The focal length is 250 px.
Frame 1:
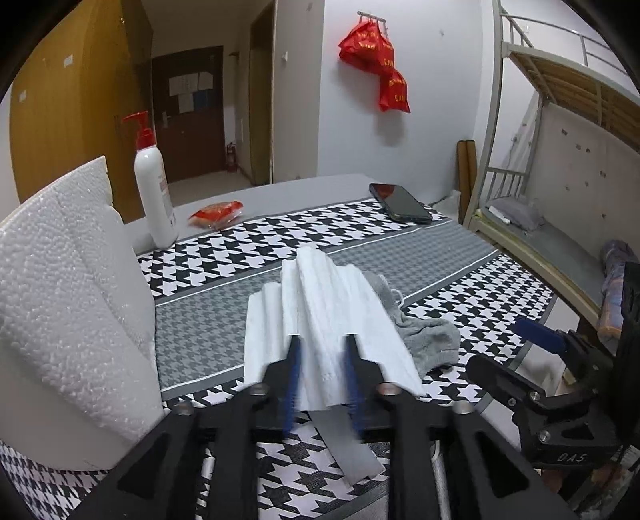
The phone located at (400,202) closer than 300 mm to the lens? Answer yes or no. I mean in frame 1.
no
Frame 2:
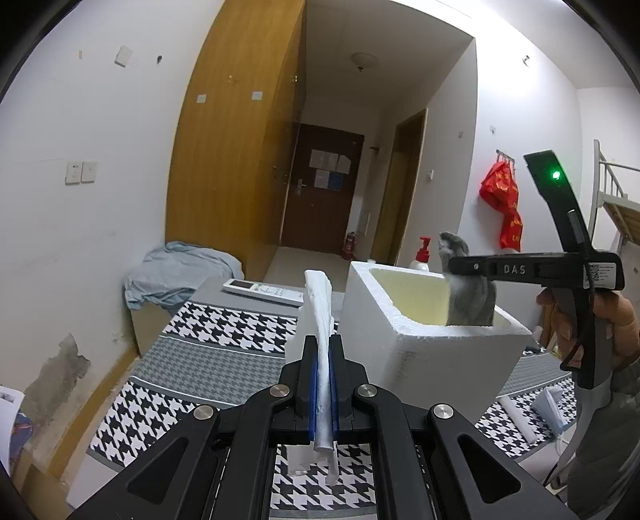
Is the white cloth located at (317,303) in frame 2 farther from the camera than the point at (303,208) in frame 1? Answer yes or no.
no
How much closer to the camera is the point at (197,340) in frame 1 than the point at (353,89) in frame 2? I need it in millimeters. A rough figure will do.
2536 mm
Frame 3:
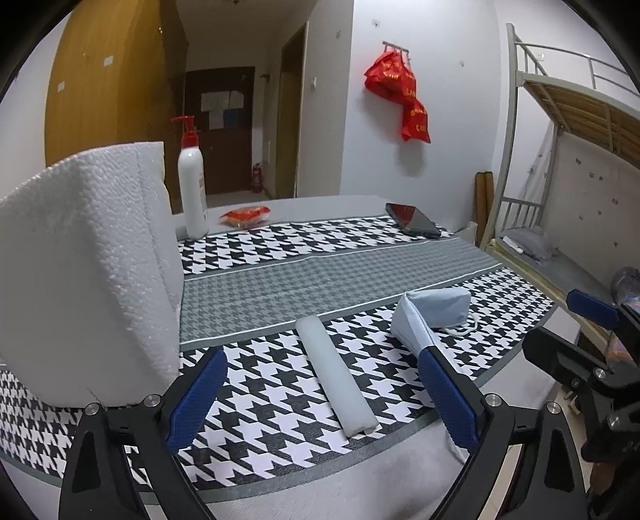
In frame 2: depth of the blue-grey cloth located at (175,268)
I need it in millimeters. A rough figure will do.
1144 mm
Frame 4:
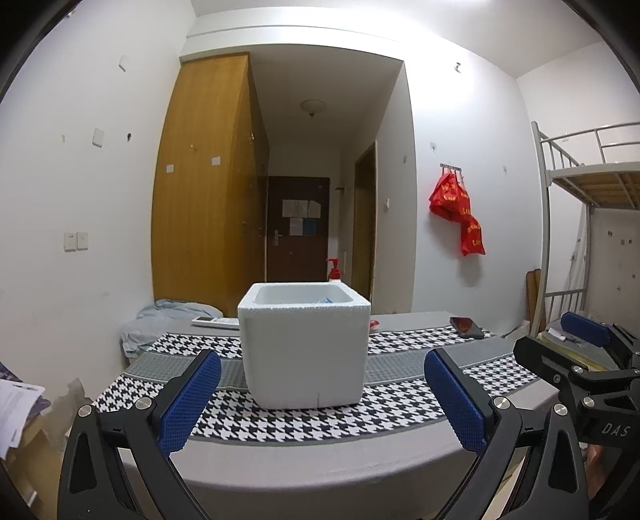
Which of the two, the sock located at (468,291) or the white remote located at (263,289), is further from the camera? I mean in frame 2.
the white remote
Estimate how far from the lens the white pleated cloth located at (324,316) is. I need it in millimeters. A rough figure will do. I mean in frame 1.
140 mm
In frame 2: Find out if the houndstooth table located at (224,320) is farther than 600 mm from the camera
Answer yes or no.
no
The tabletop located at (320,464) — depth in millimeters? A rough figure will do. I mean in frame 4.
225 mm
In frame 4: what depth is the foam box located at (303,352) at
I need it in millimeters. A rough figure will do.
315 mm
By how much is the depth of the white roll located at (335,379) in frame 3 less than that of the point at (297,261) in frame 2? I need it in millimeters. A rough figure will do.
3271 mm
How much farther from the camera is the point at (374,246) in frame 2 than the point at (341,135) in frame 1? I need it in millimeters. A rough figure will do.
1758 mm
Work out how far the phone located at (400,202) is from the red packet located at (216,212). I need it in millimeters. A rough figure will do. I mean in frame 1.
317 mm
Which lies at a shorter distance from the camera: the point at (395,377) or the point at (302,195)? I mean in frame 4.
the point at (395,377)
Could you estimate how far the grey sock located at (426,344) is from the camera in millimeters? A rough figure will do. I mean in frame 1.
186 mm
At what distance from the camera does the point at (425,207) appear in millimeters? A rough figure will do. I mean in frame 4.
1550 mm
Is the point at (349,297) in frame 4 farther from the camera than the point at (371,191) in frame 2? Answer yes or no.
no
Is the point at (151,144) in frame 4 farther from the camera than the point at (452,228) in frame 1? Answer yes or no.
yes
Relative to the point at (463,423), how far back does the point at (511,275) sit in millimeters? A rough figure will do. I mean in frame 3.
263 mm
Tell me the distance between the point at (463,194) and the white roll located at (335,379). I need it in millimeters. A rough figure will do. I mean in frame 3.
2198 mm
